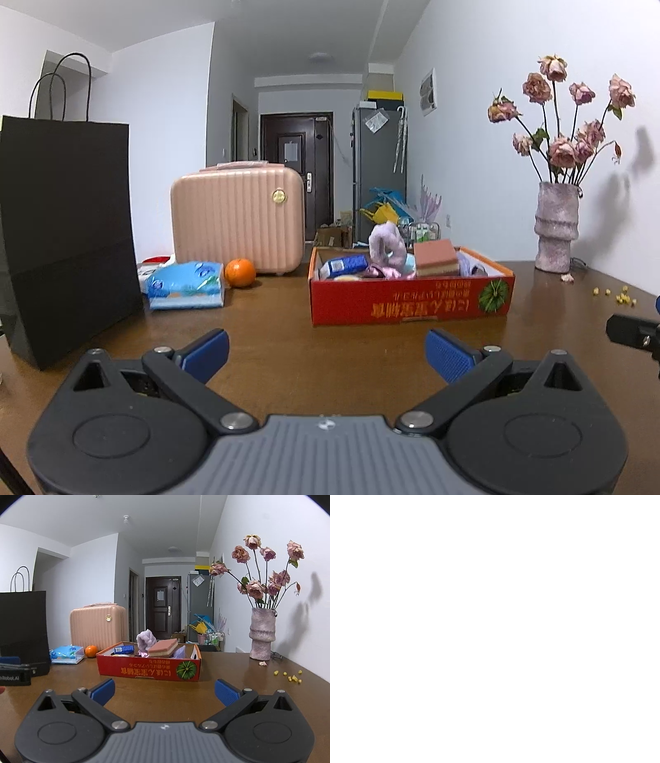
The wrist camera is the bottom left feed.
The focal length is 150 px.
- What's the spatial distance between pixel [185, 700] and the filled red box at pixel [148, 669]? In mm, please. Number only.
= 151
- What's the spatial distance between pixel [135, 611] and the vase at pixel [262, 634]? In mm, please. Number only.
= 3845
- What's the spatial distance between pixel [123, 563] and pixel [170, 551]? In mm, please. Number only.
= 1448
- What's the spatial distance between pixel [101, 647] and pixel [178, 530]? In mm, please. Number only.
= 3004
- Which is further into the scene, the filled red box at pixel [148, 669] or the vase at pixel [262, 634]?
= vase
- Pixel [172, 709] and pixel [135, 611]: which of them is farther from the lens?
= pixel [135, 611]
- Pixel [178, 530] — depth? In mm, please. Number only.
= 2511
